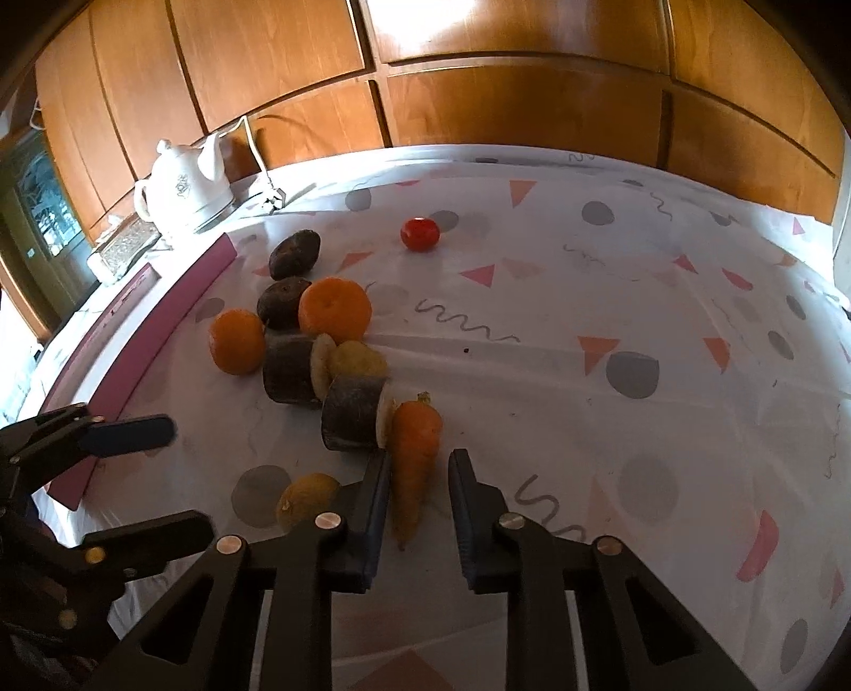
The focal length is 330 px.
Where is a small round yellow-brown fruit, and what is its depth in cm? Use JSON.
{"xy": [311, 495], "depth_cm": 10.6}
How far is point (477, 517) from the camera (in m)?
0.080
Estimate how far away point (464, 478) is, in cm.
9.8
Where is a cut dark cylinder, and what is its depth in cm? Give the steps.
Location: (359, 404)
Edges: (355, 449), (358, 376)
Size in the image = sqrt((358 - 355)^2 + (449 - 376)^2) = 73 px
Real size: about 2.8 cm
Depth = focal length * real size / size in the image = 330 * 2.8 / 73 = 12.7 cm
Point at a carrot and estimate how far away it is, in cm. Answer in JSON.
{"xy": [415, 432], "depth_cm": 12.1}
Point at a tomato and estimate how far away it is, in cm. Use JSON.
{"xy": [420, 234], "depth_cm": 23.0}
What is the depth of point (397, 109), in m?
0.345
